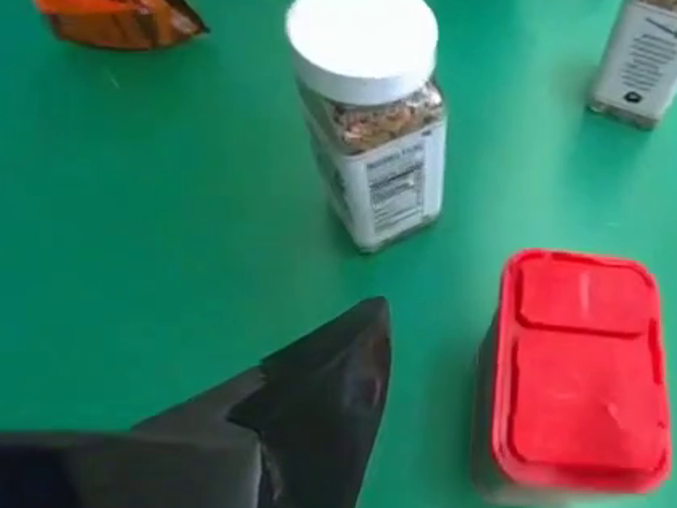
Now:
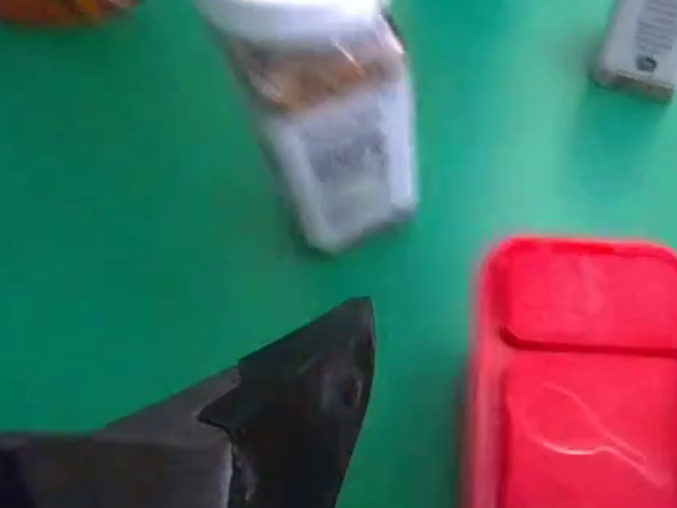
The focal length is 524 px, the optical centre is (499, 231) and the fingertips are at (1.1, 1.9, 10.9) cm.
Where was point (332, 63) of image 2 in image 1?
[393, 116]
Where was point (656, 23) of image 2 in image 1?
[642, 65]
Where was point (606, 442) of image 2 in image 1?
[590, 398]
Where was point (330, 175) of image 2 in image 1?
[381, 195]
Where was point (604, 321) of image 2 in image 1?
[591, 311]
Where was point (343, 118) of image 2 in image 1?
[396, 154]
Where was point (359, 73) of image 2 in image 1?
[411, 121]
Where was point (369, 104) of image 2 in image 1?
[415, 142]
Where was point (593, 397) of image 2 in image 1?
[581, 364]
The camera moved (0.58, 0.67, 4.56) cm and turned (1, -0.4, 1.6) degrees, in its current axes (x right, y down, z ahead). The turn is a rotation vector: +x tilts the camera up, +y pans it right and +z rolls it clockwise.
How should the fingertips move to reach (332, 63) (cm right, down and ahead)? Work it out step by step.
Same point in image 1: (393, 116)
Lens distortion: small
Without the rotation = (393, 116) rotated by (-1, 0.4, -1.6) degrees = (394, 129)
Shift in y = 129 - 63 = 66 px
Pixels from centre = 129 - 231 = -102 px
Depth = (focal length * move down - pixels from centre * move ahead) / shift = (524 * 0.67 - (-102) * 4.56) / 66 = (351.08 - (-465.12)) / 66 = 816.2 / 66 = 12.4 cm
Right of the camera = (x - centre x) * depth / focal length = (332 - 499) * 12.4 / 524 = -4.0 cm
Down from the camera = (y - centre y) * depth / focal length = (63 - 231) * 12.4 / 524 = -4.0 cm
Offset = (right, down, depth) - fingertips = (-4.0, -4.0, 12.4) - (1.1, 1.9, 10.9) = (-5.1, -5.9, 1.5) cm
Between the fingers? no
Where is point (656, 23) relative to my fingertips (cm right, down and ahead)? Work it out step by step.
Same point in image 1: (642, 65)
Lens distortion: small
Without the rotation = (642, 65) rotated by (-1, 0.4, -1.6) degrees = (641, 71)
Shift in y = 71 - 23 = 48 px
Pixels from centre = 71 - 231 = -160 px
Depth = (focal length * move down - pixels from centre * move ahead) / shift = (524 * 0.67 - (-160) * 4.56) / 48 = (351.08 - (-729.6)) / 48 = 1080.68 / 48 = 22.5 cm
Right of the camera = (x - centre x) * depth / focal length = (656 - 499) * 22.5 / 524 = 6.7 cm
Down from the camera = (y - centre y) * depth / focal length = (23 - 231) * 22.5 / 524 = -8.9 cm
Offset = (right, down, depth) - fingertips = (6.7, -8.9, 22.5) - (1.1, 1.9, 10.9) = (5.6, -10.8, 11.6) cm
Between the fingers? no
